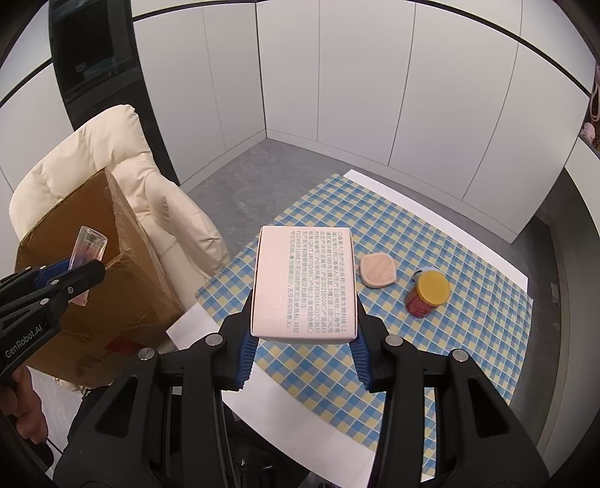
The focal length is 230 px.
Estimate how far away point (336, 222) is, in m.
0.449
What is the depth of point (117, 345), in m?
0.246
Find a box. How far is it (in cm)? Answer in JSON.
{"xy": [305, 294], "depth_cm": 9.1}
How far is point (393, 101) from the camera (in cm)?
91.9
